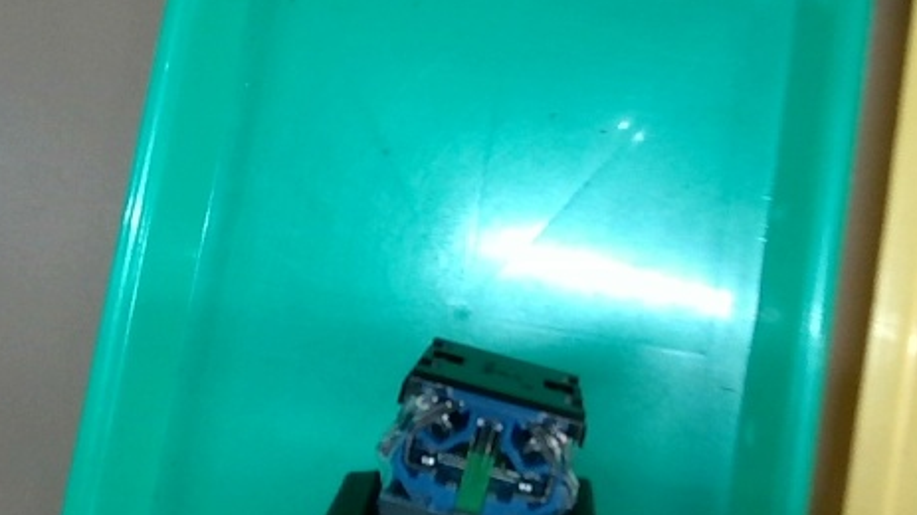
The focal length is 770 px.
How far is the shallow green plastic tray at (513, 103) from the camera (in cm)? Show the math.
Actual span ≈ 24.7 cm
Edge pixels: (126, 212), (830, 297)
Span in the image = √((830 - 126)² + (297 - 212)²) = 709 px
Distance = focal length · actual span / span in the image = 770 · 24.7 / 709 = 26.8 cm
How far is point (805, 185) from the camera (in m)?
0.27
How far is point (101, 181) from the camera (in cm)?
30.4
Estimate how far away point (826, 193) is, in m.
0.26
